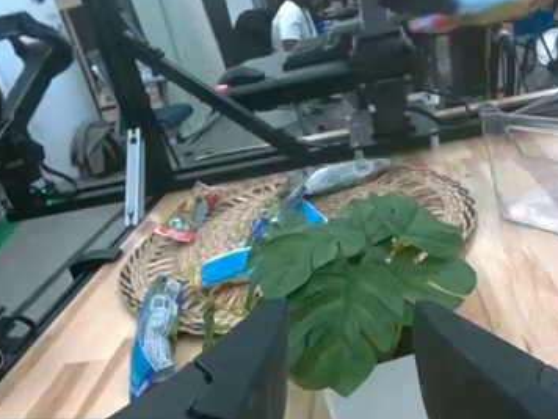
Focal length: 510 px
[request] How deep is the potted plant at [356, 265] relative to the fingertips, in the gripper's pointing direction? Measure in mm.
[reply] About 101mm along the axis.
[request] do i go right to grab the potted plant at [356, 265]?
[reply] yes
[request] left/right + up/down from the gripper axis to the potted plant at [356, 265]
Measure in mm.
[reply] Move the gripper 11mm to the right and 34mm down.
